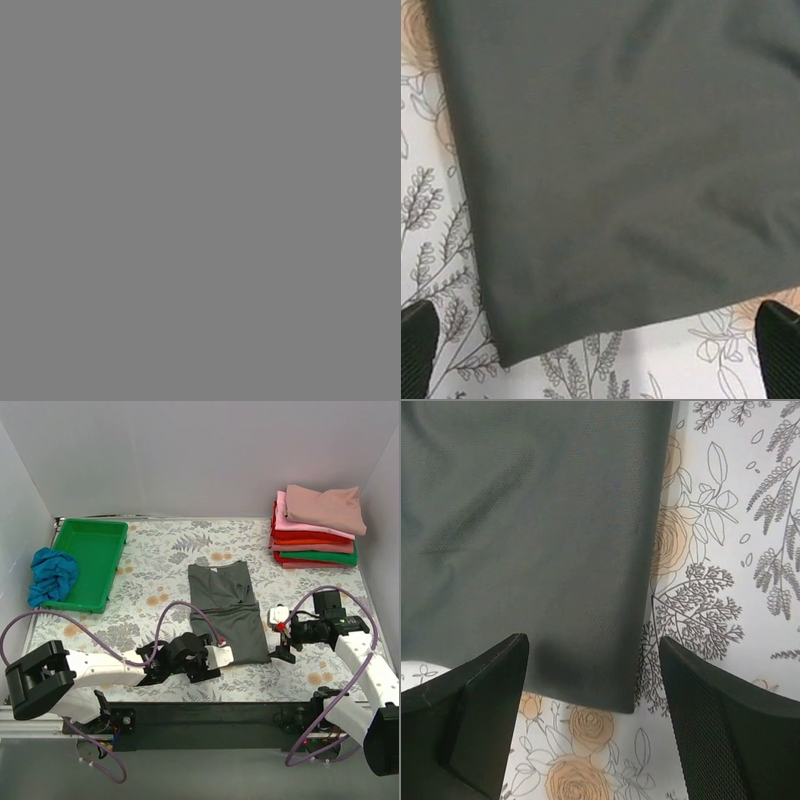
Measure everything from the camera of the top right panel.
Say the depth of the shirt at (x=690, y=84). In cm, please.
Roughly 23.4 centimeters from the viewpoint.

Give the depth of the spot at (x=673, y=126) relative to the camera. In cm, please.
Its depth is about 23.4 centimeters.

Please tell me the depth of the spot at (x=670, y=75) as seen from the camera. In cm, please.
23.4 centimeters or so.

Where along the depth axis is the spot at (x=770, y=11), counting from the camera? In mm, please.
I'd say 235 millimeters.

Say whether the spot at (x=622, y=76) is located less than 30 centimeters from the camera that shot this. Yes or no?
Yes.

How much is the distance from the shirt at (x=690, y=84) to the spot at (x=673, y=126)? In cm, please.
Roughly 1.8 centimeters.

